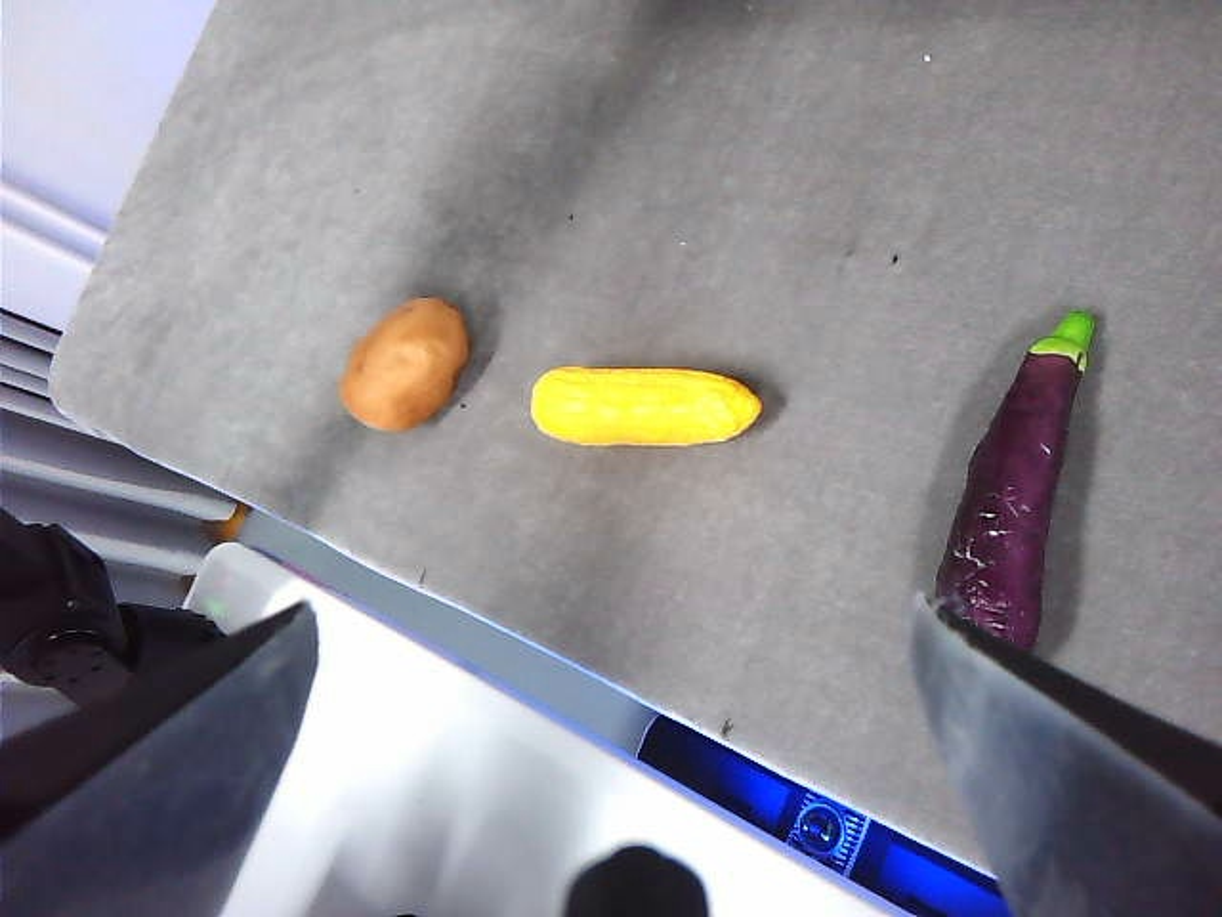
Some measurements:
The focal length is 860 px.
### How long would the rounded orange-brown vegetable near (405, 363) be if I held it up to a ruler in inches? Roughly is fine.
roughly 4 in

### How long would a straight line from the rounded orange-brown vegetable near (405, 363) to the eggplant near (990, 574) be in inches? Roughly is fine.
roughly 14 in

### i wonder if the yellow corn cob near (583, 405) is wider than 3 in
nope

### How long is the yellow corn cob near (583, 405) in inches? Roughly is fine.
roughly 5 in

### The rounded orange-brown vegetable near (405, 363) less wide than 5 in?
yep

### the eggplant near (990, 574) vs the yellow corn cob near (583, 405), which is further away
the yellow corn cob

